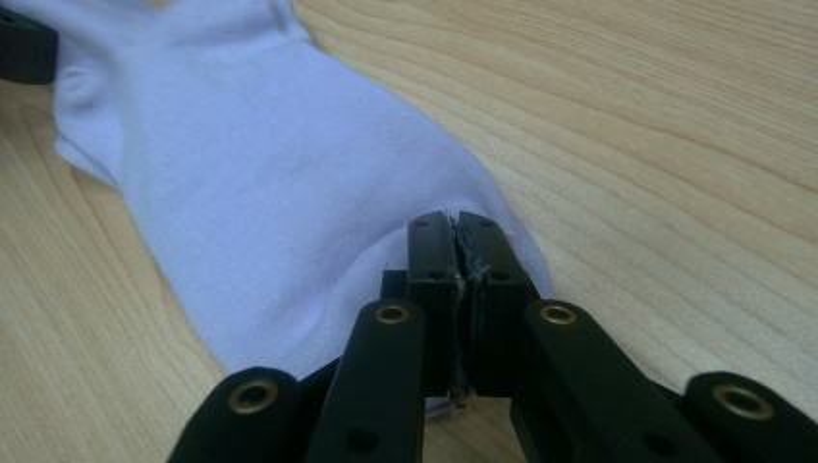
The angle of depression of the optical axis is 62°.
